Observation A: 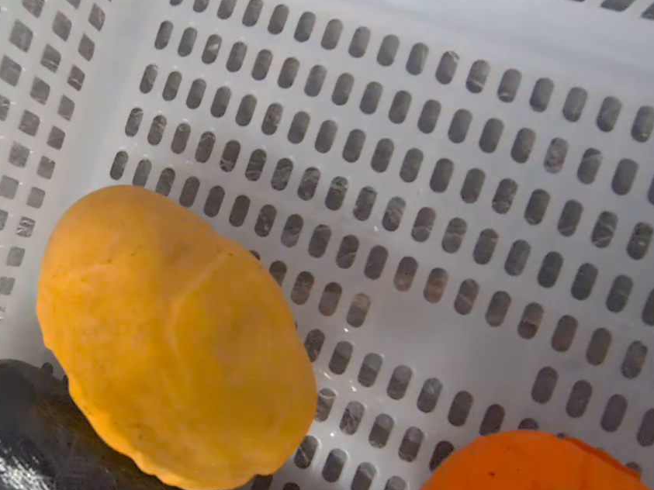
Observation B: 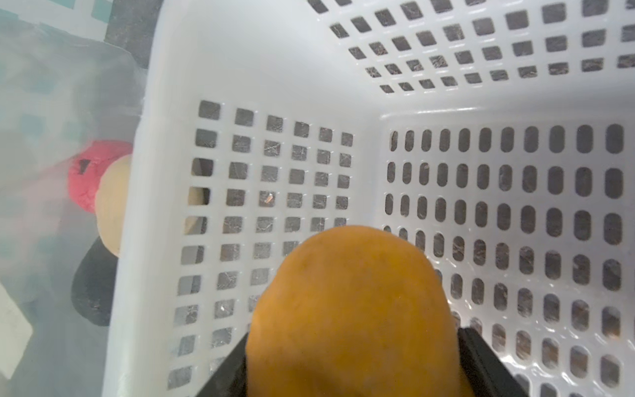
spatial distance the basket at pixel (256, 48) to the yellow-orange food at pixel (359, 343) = 0.11m.
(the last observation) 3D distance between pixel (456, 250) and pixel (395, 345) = 0.10m.
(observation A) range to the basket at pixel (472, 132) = 0.19m.
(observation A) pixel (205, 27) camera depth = 0.19m.
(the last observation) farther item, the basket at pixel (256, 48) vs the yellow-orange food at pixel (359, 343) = The basket.
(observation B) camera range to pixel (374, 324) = 0.07m.
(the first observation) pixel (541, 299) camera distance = 0.19m.
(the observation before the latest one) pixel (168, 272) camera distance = 0.12m.
